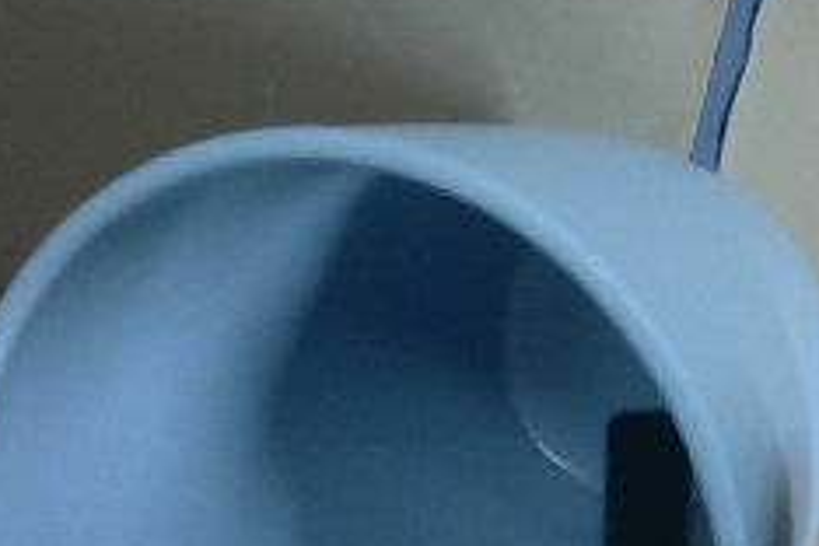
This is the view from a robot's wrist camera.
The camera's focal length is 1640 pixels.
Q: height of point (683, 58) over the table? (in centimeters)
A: It's 0.0 centimetres up.
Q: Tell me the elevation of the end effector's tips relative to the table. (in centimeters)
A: The tips are 8.3 centimetres up.
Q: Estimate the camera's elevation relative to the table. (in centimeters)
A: The camera is at 15.3 centimetres.
